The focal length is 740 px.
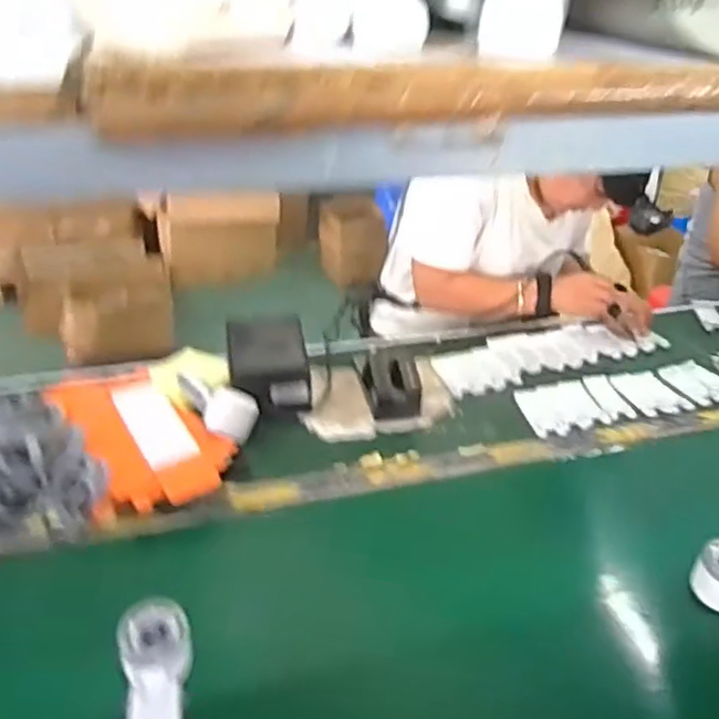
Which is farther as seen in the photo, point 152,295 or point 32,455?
point 152,295

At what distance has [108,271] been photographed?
8.890 feet

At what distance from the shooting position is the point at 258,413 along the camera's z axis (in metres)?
1.02

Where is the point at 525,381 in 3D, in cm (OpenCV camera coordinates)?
(25.8, 3.1, 113.4)

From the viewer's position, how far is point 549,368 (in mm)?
1165

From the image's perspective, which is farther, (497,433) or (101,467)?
(497,433)

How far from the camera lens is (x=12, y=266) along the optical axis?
8.852ft

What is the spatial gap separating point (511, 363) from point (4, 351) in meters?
2.03

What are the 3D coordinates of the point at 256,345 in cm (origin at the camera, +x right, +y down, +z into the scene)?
(-14.2, -2.3, 106.2)

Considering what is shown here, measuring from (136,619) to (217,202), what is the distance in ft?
7.64

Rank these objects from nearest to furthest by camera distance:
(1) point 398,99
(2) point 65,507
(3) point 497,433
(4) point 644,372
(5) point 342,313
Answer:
(1) point 398,99
(2) point 65,507
(3) point 497,433
(4) point 644,372
(5) point 342,313

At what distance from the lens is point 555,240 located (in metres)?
1.29

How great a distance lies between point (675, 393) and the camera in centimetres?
109.5

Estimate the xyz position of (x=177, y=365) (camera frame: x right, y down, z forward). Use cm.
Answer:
(-26.4, 0.4, 112.9)

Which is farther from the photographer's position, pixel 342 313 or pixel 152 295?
pixel 152 295

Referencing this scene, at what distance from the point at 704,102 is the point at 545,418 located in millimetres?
749

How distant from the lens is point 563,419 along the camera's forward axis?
1.06 meters

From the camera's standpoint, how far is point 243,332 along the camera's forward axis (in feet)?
3.51

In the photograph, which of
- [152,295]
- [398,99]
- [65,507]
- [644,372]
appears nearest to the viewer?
[398,99]

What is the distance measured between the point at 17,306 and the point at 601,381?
220.3 centimetres

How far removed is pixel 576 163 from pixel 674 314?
3.522 feet

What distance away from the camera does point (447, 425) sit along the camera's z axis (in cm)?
104.3

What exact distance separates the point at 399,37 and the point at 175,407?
2.428 feet
